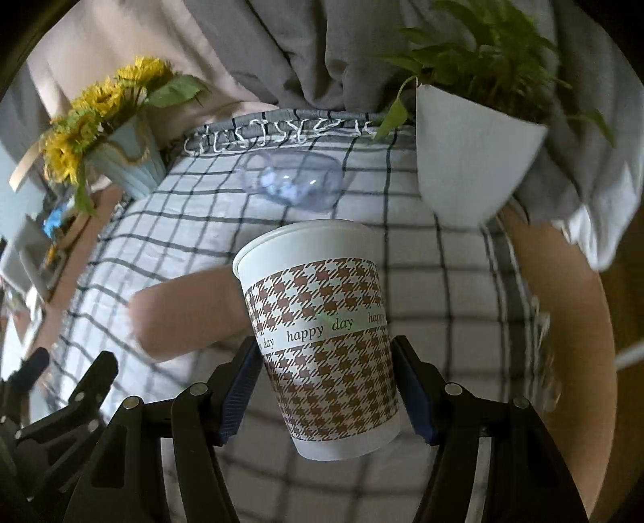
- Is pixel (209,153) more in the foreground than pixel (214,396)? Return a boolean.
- False
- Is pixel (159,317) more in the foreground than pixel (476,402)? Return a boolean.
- False
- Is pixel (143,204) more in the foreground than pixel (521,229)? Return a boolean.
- False
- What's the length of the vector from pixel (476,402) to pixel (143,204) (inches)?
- The straight-line distance between pixel (476,402) and pixel (143,204) is 21 inches.
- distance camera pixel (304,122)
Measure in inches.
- From the viewpoint of this photo, pixel (304,122) is 14 inches away.
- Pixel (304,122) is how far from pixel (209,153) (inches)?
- A string stretched from pixel (209,153) to pixel (304,122) would measure 8 inches.
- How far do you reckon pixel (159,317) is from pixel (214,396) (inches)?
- The segment joining pixel (159,317) and pixel (214,396) has a length of 6 inches.
